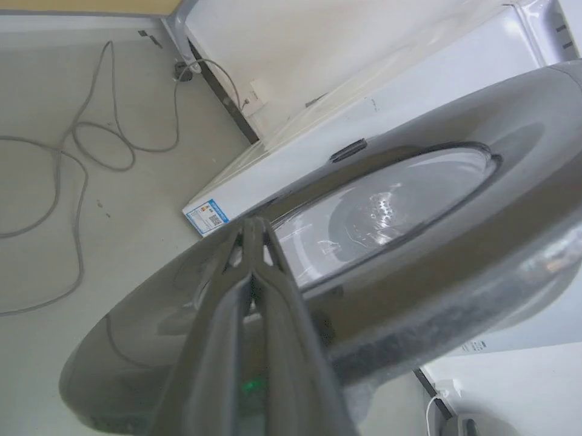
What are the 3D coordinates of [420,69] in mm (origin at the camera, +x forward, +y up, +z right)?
(436, 215, 186)

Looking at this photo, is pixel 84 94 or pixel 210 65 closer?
pixel 84 94

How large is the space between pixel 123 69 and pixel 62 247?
54.1 cm

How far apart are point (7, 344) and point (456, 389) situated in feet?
5.688

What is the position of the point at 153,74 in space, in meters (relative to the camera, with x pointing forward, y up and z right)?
(0.850, 0.442, -0.419)

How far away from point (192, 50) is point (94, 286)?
35.03 inches

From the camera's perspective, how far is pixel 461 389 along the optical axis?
1.458 m

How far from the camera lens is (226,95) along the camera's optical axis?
3.525 feet

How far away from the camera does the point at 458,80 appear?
420 mm

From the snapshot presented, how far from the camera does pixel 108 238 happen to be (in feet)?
1.923

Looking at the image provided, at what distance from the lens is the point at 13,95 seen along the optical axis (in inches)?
20.47

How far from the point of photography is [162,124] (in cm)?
81.1

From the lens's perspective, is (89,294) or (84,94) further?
(84,94)

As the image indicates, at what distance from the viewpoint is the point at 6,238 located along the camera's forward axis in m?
0.444

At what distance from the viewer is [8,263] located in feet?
1.432

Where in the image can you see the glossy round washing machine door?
[479,242]

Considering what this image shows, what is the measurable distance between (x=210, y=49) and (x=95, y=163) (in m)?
0.647

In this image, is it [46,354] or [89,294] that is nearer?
[46,354]
